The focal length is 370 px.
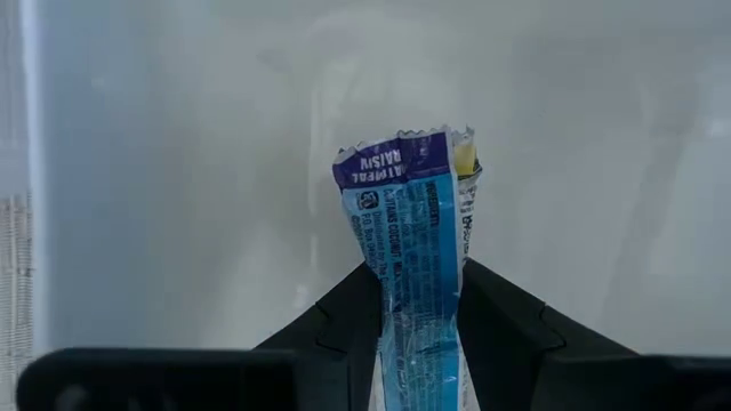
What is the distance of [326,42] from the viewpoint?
115 millimetres

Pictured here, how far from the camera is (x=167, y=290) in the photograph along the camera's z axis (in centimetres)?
13.2

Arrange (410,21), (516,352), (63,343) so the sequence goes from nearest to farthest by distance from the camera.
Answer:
(516,352)
(410,21)
(63,343)

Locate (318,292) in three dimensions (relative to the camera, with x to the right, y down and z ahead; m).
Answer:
(-0.018, 0.030, 0.131)

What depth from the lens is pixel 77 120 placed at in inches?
4.68

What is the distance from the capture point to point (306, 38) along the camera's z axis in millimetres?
116

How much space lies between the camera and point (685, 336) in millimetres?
142

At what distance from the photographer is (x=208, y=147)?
0.122 m

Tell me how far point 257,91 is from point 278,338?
85 millimetres

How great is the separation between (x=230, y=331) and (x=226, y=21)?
106 millimetres

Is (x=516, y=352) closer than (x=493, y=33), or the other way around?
(x=516, y=352)

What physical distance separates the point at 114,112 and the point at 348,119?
76 millimetres

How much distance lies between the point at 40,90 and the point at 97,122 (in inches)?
0.75

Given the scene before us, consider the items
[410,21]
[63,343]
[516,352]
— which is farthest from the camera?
[63,343]

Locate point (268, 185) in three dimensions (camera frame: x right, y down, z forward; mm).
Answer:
(-34, -8, 124)

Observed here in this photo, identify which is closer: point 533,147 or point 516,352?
point 516,352

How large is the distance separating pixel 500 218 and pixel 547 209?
0.64 inches

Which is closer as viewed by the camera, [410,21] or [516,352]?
[516,352]

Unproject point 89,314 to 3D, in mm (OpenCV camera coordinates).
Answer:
(-101, 38, 133)

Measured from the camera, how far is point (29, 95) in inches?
4.60

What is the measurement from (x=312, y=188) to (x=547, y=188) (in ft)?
0.260

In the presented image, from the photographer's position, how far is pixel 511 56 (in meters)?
0.116

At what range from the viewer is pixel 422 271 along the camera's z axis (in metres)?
0.089
